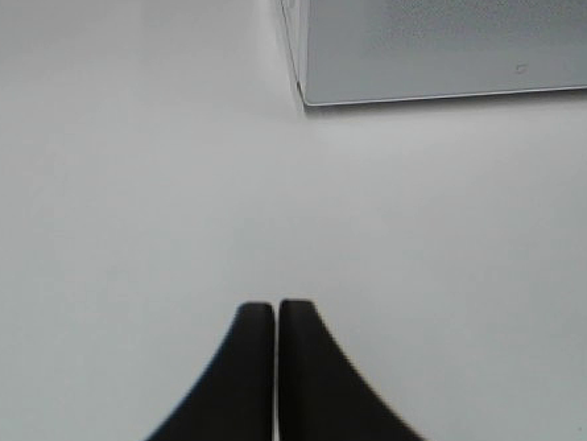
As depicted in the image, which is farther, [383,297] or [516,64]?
[516,64]

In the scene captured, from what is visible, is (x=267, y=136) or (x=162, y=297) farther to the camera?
(x=267, y=136)

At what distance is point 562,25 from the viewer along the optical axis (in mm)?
493

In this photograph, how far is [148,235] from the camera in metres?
0.456

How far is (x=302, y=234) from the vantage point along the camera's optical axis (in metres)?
0.459

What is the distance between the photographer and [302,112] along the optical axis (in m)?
0.540

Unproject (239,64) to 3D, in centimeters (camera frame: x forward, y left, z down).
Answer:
(58.3, 4.9, -14.2)

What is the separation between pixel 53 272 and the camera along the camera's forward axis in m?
0.435

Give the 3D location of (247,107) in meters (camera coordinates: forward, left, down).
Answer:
(0.545, 0.039, -0.096)

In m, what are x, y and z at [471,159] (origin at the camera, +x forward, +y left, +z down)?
(0.510, -0.138, -0.048)

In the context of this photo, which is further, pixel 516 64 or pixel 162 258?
pixel 516 64

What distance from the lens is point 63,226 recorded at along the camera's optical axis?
461mm

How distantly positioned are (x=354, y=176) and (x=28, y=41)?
0.341 metres

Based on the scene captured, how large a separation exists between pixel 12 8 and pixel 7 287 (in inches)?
13.43

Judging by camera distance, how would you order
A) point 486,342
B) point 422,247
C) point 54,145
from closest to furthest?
point 486,342
point 422,247
point 54,145

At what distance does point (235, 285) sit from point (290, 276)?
0.037m

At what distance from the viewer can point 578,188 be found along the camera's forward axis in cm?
49.2

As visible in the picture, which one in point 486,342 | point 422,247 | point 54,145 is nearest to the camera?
point 486,342

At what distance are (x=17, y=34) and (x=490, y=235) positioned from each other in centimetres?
46.5

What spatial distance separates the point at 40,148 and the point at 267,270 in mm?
217

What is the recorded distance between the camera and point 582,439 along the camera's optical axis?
37.4 cm

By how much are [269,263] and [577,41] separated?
296mm

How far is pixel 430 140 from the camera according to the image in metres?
0.522
